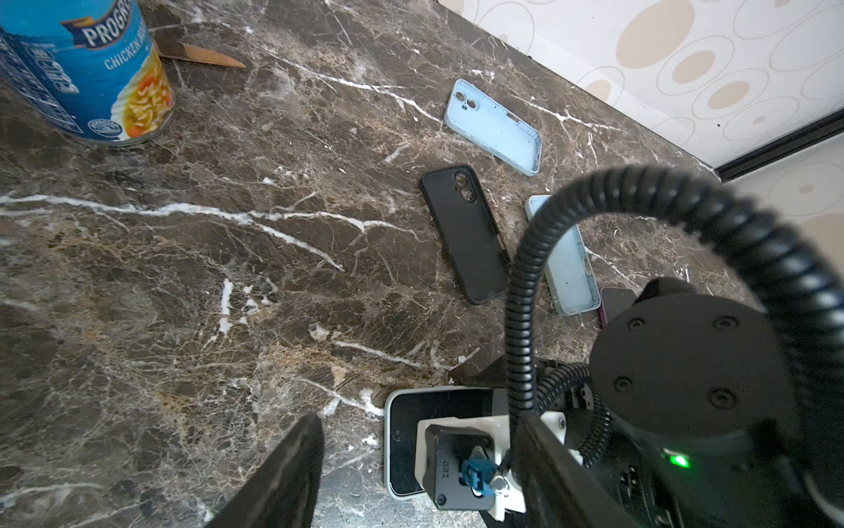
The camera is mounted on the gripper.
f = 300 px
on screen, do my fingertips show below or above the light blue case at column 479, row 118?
The fingertips appear below the light blue case at column 479, row 118 in the picture.
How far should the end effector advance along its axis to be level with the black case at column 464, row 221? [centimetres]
The black case at column 464, row 221 is 26.2 cm ahead.
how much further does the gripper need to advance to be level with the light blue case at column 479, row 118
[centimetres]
The light blue case at column 479, row 118 is 37.7 cm ahead.
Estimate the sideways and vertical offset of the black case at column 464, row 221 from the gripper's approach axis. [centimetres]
It's 5.7 cm right and 2.4 cm down.
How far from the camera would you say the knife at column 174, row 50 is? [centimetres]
Close to 26.5 cm.
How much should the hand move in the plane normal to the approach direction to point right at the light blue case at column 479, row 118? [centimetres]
You'd move 8.8 cm right and 7.3 cm up.
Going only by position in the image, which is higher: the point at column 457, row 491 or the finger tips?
The finger tips are higher in the image.
